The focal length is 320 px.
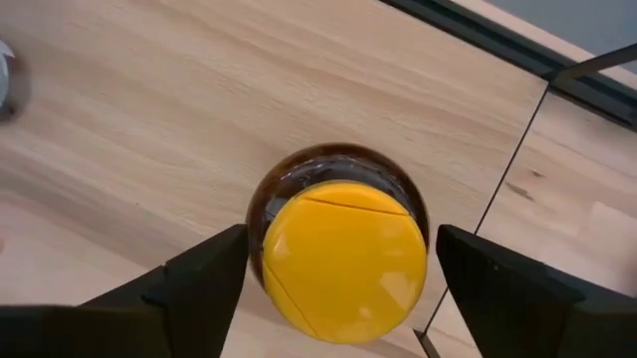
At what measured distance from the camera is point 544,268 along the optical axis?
7.3 cm

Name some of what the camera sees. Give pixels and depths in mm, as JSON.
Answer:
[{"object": "amber bottle", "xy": [338, 248], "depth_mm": 88}]

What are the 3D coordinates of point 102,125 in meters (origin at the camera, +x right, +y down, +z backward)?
(-0.145, -0.038, -0.217)

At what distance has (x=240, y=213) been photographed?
0.22 metres

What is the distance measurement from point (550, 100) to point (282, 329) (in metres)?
0.29

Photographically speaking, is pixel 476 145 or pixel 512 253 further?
pixel 476 145

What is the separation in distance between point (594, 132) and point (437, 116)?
0.15 metres

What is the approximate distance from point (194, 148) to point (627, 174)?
0.34m

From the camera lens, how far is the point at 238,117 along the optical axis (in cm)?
21.6

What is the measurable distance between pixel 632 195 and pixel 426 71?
21.6cm

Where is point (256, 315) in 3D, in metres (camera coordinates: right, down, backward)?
(-0.051, 0.116, -0.277)

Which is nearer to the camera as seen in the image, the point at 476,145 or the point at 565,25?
the point at 476,145

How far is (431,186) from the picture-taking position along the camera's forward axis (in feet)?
0.72

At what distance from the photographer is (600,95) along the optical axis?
242mm

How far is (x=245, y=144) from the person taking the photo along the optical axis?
218 mm

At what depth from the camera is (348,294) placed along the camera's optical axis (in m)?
0.09

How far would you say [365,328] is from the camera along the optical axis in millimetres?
92

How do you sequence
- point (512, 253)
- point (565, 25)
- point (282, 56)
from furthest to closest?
1. point (565, 25)
2. point (282, 56)
3. point (512, 253)
